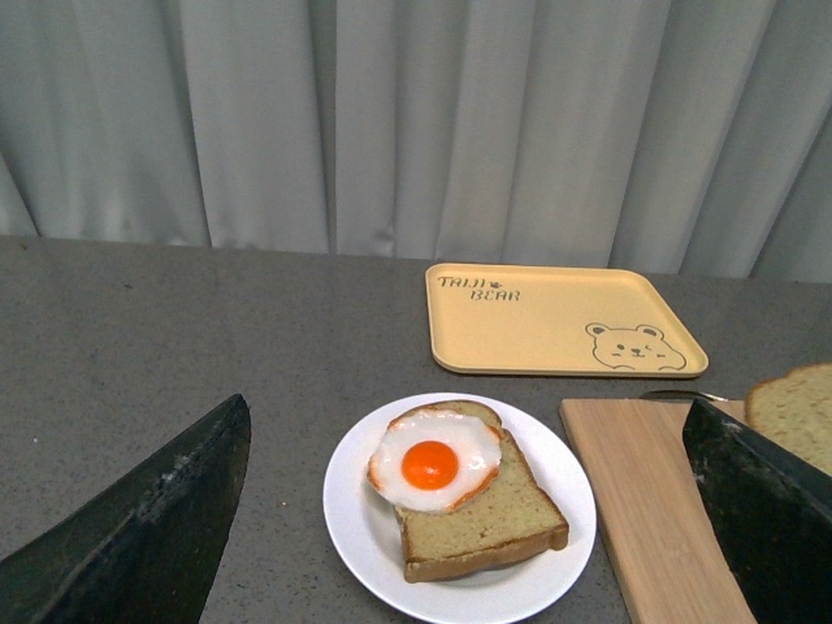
Direction to move the gripper sideways, away from the plate at (x=507, y=594): left.
The vertical direction in the picture that takes the egg at (x=434, y=460) to the plate at (x=507, y=594) is down.
